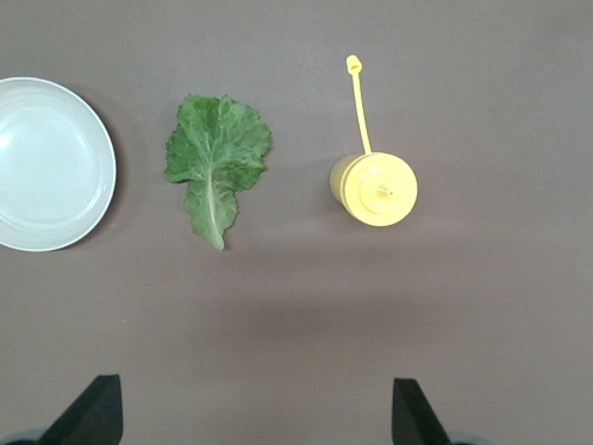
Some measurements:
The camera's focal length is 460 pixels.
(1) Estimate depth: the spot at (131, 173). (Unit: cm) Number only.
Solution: 54.7
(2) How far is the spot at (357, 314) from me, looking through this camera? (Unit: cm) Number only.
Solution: 57.3
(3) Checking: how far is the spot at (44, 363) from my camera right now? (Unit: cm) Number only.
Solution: 58.2
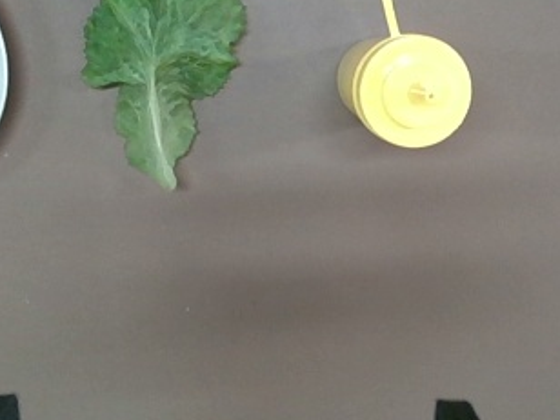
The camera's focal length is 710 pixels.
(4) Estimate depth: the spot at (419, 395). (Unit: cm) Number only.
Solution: 59.8
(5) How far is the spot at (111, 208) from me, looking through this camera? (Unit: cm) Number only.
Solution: 56.3
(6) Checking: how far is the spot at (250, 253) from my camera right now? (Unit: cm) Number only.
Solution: 57.1
